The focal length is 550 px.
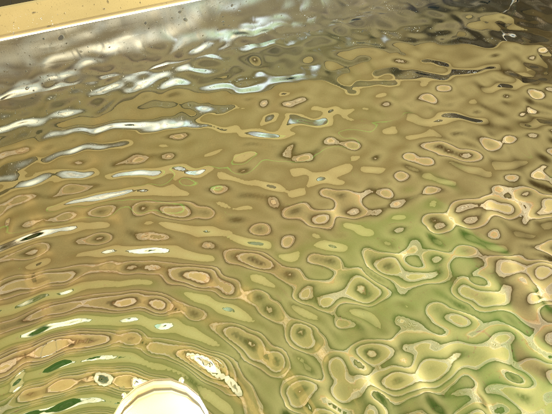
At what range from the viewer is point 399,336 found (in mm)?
648

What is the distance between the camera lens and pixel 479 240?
0.74m

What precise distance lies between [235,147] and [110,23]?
0.97ft

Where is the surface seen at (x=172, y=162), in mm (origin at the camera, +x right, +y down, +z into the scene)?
(-158, -68, 835)

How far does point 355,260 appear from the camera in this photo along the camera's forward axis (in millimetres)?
712

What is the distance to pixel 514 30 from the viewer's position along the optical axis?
1.04m

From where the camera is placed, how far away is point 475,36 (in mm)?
1028

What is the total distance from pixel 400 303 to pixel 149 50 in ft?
1.99

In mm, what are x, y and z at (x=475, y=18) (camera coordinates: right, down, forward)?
(388, -366, 1059)

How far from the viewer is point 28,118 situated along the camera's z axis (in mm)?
901

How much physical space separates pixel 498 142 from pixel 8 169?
749 mm

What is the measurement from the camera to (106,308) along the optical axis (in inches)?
26.8

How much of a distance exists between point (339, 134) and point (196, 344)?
0.40 m

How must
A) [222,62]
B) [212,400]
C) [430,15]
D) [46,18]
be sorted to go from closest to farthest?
[212,400]
[46,18]
[222,62]
[430,15]

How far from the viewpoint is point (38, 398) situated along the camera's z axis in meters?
0.61

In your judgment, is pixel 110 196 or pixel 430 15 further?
pixel 430 15

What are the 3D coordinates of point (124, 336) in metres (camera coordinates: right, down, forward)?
(-0.18, 0.15, 0.65)

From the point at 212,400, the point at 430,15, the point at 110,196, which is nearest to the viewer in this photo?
the point at 212,400

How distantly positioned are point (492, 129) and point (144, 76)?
593 mm

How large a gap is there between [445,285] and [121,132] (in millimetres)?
536

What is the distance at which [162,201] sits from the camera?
78 cm

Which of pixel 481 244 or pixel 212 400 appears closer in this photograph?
pixel 212 400

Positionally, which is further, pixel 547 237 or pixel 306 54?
pixel 306 54
